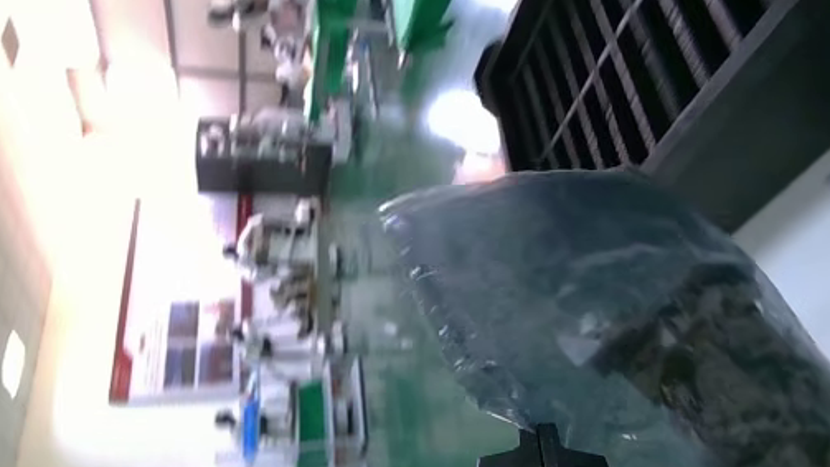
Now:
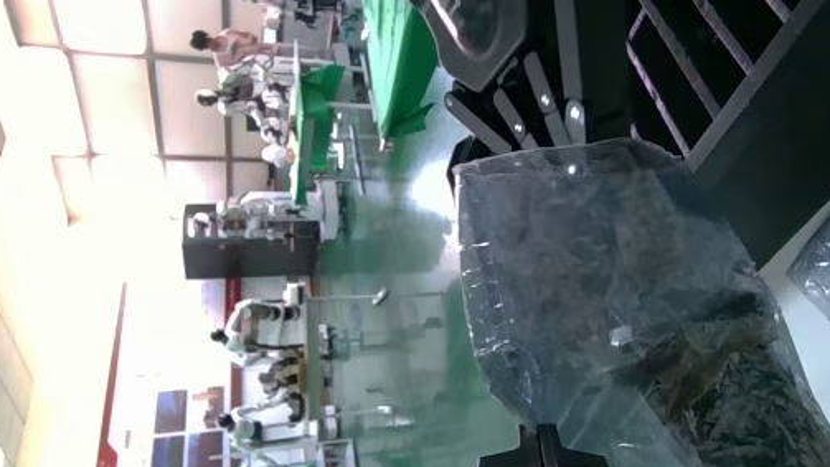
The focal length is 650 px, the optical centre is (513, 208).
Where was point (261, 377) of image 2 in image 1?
[271, 292]
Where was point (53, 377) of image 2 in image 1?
[70, 282]
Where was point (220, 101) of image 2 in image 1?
[235, 14]
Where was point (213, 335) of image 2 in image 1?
[225, 251]
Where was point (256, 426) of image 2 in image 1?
[265, 340]
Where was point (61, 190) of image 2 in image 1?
[76, 101]
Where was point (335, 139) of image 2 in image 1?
[350, 60]
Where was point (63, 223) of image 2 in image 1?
[77, 132]
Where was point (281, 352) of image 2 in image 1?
[291, 270]
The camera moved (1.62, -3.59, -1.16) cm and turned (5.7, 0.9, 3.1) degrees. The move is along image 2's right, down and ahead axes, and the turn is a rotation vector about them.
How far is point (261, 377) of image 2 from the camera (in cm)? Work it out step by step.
Same point in image 1: (271, 292)
Lens distortion: small
With the camera's turn undone = (271, 292) rotated by (-5.7, -0.9, -3.1) degrees = (261, 373)
Parallax in y = 373 − 377 = -4 px, too small to triangulate
Depth by eye ≈ 488.3 cm
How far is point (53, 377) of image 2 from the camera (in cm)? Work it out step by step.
Same point in image 1: (70, 282)
Lens distortion: small
With the camera's turn undone = (70, 282) rotated by (-5.7, -0.9, -3.1) degrees = (53, 375)
Parallax in y = 375 − 377 = -2 px, too small to triangulate
Depth by eye ≈ 751.0 cm
